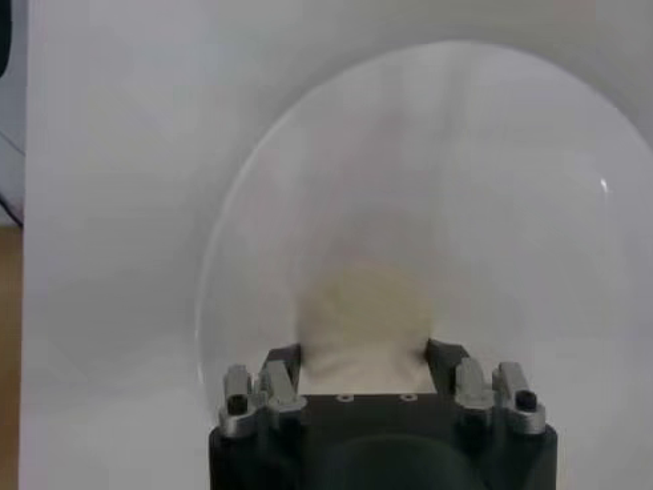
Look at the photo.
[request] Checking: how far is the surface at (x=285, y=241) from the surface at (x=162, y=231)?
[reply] 6.7 cm
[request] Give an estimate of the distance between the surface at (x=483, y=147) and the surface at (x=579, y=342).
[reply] 14.4 cm
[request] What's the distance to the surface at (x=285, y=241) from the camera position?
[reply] 24.3 cm
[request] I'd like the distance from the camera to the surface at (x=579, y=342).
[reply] 27.9 cm
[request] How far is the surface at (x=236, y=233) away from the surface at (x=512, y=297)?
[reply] 17.6 cm
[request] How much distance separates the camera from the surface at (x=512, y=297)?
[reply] 27.4 cm
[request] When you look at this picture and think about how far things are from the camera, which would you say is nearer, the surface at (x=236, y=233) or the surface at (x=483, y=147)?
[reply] The surface at (x=236, y=233)
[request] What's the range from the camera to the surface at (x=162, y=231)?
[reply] 24.3 cm
